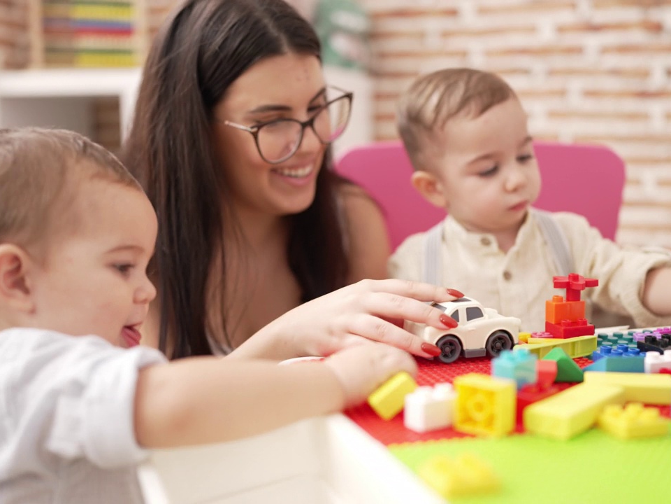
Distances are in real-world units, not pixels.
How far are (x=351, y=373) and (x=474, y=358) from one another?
20cm

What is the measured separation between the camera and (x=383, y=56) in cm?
296

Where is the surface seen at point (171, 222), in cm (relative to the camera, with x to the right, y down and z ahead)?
(-26, -5, 122)

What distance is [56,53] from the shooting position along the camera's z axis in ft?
9.61

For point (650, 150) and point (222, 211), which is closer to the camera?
point (222, 211)

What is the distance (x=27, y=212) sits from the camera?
0.70 meters

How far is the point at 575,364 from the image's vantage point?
669mm

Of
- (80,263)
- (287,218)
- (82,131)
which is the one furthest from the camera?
(82,131)

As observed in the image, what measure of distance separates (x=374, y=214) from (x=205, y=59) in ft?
1.60

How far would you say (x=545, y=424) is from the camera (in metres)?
0.54

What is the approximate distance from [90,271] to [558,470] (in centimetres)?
45

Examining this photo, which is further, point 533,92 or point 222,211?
point 533,92

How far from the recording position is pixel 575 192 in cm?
156

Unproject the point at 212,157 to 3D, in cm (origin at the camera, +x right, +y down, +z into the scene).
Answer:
(-20, -15, 124)

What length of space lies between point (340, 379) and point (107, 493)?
268 mm

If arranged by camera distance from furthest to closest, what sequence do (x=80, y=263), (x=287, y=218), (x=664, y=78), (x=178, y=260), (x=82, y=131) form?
(x=82, y=131), (x=664, y=78), (x=287, y=218), (x=178, y=260), (x=80, y=263)

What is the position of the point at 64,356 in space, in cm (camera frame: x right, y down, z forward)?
(-22, 9, 64)

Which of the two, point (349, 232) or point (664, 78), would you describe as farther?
point (664, 78)

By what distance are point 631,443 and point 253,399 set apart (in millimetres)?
277

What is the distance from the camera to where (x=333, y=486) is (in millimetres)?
562

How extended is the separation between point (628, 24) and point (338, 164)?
4.78ft

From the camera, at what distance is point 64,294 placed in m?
0.71

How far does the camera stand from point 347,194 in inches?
59.4
